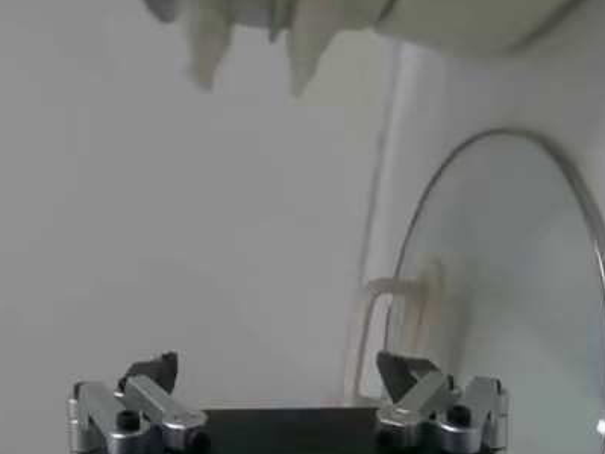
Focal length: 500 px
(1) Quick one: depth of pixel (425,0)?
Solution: 26.1 cm
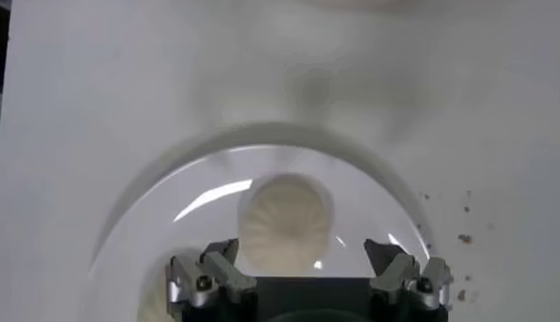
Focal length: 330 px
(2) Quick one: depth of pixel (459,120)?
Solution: 33.3 cm
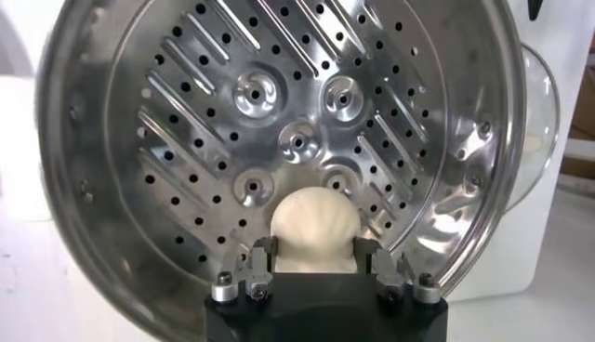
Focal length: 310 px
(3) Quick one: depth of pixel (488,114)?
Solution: 23.4 cm
